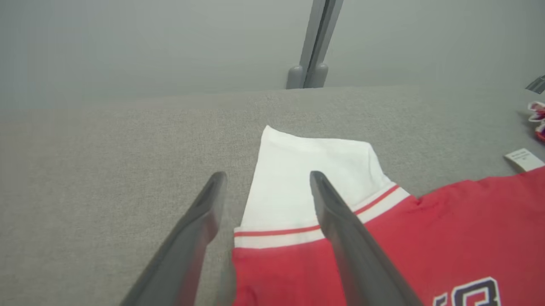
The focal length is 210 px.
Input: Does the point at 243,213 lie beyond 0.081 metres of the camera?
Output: Yes.
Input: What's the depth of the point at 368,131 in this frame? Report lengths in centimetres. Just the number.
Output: 24.8
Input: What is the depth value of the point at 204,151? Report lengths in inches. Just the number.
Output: 8.4
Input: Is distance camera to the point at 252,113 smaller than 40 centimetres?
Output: Yes.
